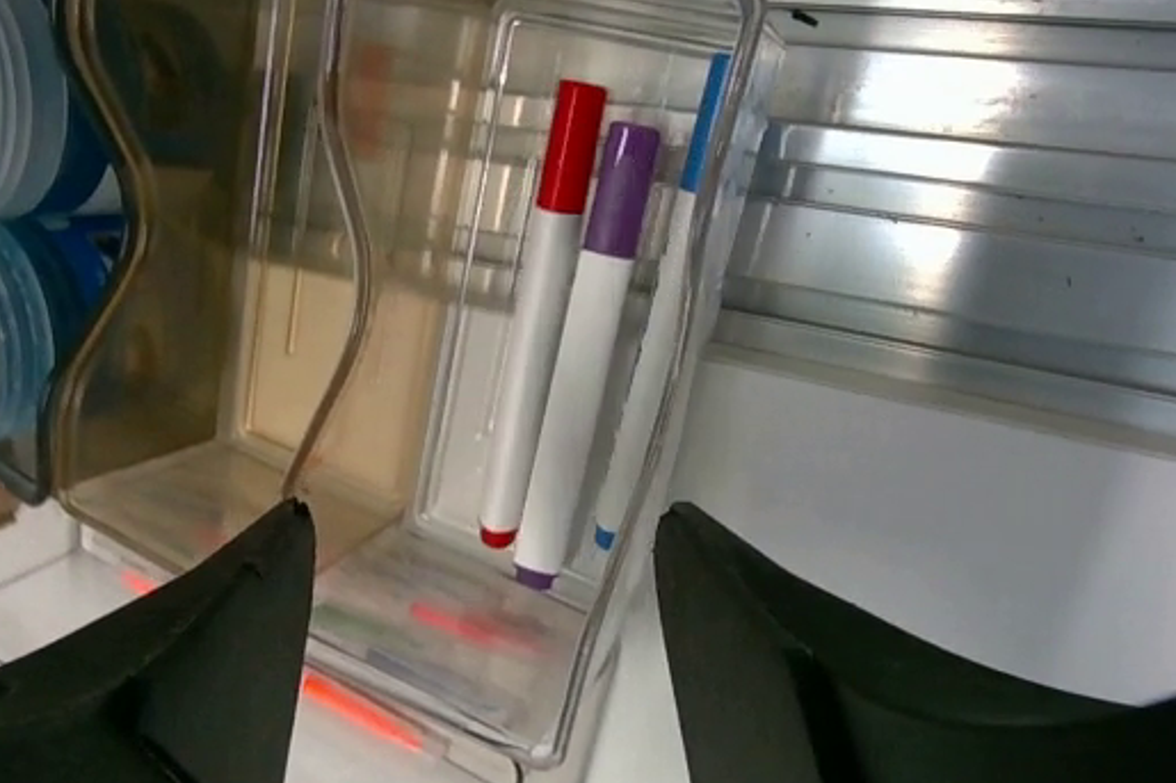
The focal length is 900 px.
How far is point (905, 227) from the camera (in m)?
0.206
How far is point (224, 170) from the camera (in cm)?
26.8
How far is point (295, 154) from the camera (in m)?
0.270
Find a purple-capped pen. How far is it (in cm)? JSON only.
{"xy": [631, 149], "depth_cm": 20.6}
